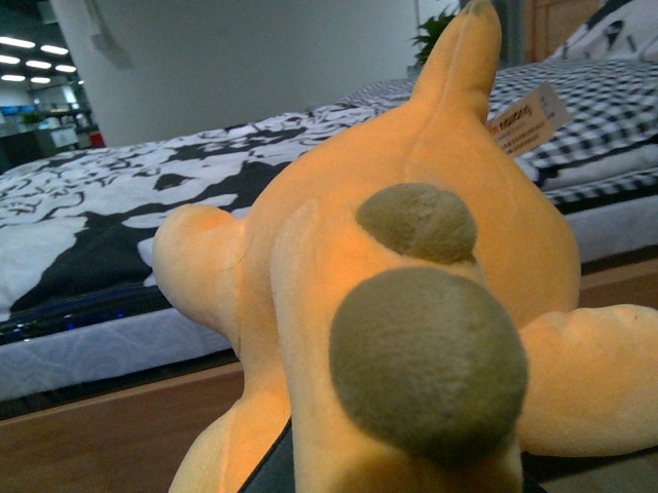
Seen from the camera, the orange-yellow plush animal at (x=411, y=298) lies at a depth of 2.2 inches.
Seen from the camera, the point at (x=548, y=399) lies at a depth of 4.1 inches.
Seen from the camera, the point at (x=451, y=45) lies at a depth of 6.3 inches.
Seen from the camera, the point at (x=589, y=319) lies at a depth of 4.5 inches.
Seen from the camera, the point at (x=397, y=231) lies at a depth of 2.6 inches.
